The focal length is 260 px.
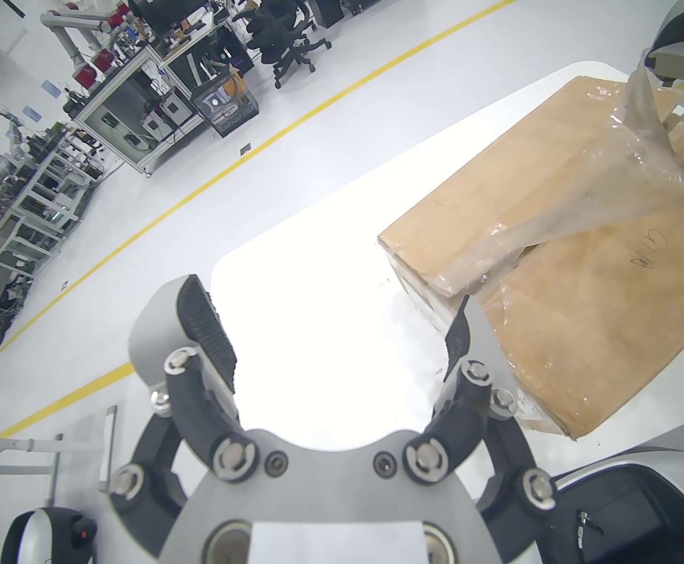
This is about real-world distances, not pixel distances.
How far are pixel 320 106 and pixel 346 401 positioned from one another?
2.327m

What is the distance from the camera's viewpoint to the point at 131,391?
1518 millimetres

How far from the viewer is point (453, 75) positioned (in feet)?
5.097

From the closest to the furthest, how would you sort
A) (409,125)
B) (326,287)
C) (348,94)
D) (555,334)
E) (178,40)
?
1. (555,334)
2. (326,287)
3. (409,125)
4. (348,94)
5. (178,40)

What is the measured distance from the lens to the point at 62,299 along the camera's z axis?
2599 millimetres

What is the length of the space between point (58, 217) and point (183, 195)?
2823 mm

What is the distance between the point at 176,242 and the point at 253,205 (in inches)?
30.46

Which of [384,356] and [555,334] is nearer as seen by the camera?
[555,334]

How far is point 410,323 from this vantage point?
39.8cm

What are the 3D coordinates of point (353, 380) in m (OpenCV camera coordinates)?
(0.033, 0.149, 0.397)

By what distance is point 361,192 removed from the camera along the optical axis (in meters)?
0.556

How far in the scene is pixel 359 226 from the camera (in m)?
0.521

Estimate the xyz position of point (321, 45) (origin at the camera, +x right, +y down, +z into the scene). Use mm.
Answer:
(-114, -2579, 2606)

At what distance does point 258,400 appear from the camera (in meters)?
0.451

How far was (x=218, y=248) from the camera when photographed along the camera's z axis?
1.762 m

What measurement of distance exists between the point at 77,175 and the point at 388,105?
5087 millimetres

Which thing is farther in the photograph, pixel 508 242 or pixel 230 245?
pixel 230 245

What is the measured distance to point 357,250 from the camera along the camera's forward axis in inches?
19.60

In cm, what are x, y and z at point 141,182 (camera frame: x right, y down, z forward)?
(-236.6, -127.5, 304.9)

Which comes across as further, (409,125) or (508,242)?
(409,125)

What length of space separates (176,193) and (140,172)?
98.5 cm

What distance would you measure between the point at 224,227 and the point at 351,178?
986 millimetres

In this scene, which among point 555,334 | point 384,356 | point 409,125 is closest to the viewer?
point 555,334
